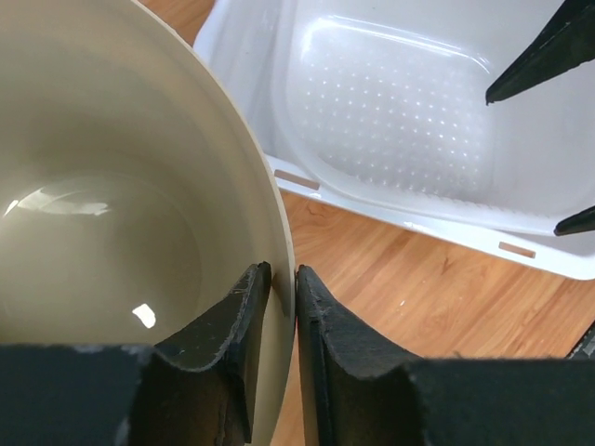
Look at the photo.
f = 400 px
[request] Who is nearer to the camera, the spot at pixel (239, 174) or the spot at pixel (262, 297)?
[reply] spot at pixel (262, 297)
[request] Measure how far the spot at pixel (496, 351) and the spot at pixel (262, 297) are from each other. I need it in cm.
[reply] 48.6
[request] Can you tell how much farther the camera is from the spot at pixel (496, 351) than from the spot at pixel (232, 148), in cm?
[reply] 36.0
[request] is the camera less than 80 cm away from the spot at pixel (592, 169)
[reply] yep
[request] how far between the spot at pixel (239, 174) and the spot at pixel (190, 112)
I need it in cm.
[reply] 3.2
